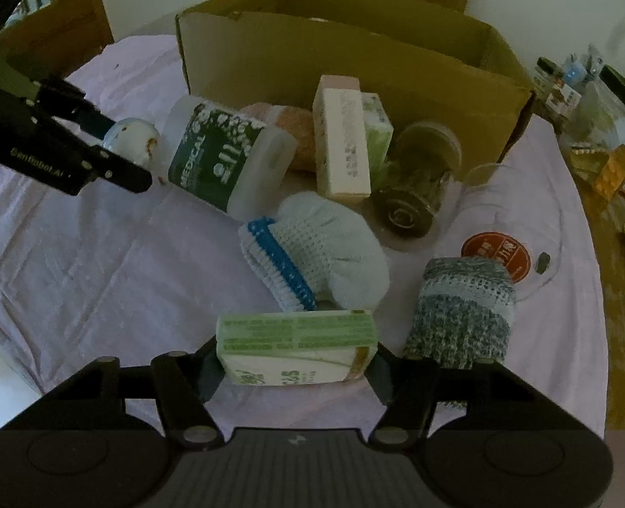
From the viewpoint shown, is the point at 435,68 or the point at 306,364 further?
the point at 435,68

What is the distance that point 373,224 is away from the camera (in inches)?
8.28

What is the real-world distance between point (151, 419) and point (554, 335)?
0.257 m

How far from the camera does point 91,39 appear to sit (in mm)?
477

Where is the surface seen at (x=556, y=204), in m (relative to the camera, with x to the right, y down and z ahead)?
(0.244, -0.051, 0.254)

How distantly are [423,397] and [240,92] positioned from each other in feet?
0.881

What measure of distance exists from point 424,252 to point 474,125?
0.103 m

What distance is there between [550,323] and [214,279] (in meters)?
0.231

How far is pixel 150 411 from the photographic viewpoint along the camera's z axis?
0.446 feet

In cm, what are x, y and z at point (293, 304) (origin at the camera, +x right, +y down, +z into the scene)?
(-0.9, 2.5, 16.0)

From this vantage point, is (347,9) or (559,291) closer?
(559,291)

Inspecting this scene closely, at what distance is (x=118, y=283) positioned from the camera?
17.8 cm

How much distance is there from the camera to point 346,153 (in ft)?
0.575

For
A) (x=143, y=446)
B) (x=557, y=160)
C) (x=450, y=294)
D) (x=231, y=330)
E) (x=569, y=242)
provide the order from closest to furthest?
(x=143, y=446) < (x=231, y=330) < (x=450, y=294) < (x=569, y=242) < (x=557, y=160)

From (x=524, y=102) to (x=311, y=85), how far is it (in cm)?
15.9

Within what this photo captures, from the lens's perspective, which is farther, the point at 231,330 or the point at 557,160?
the point at 557,160

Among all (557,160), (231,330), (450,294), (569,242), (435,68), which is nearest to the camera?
(231,330)

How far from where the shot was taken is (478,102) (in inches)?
7.39

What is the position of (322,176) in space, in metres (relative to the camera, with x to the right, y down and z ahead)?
(0.006, -0.046, 0.191)

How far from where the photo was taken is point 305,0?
1.086ft

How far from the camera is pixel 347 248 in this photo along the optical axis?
164mm

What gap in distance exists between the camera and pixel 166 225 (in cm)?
20.6

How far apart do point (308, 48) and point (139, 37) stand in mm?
483
